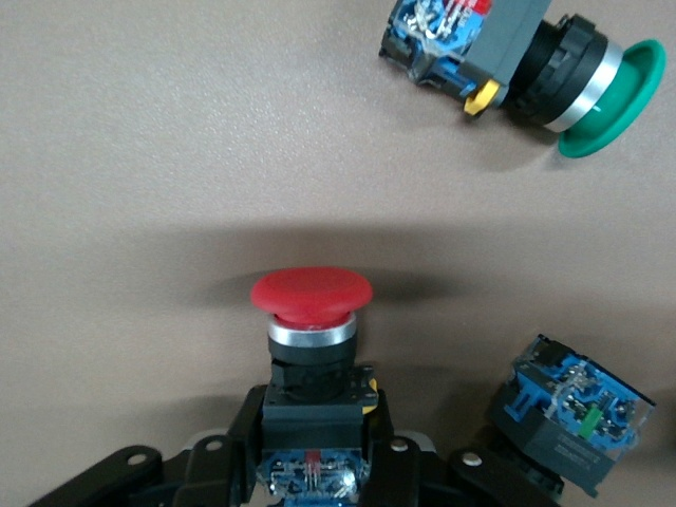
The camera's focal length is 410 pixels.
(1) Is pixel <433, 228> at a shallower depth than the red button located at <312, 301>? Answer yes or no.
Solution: no
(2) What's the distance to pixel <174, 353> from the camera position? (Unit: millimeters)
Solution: Close to 151 mm.
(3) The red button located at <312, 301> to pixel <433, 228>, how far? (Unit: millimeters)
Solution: roughly 57 mm
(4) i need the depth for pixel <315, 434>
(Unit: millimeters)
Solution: 126 mm.
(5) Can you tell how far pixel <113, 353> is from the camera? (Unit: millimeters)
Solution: It's 149 mm away.
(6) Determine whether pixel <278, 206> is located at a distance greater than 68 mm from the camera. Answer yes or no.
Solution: yes
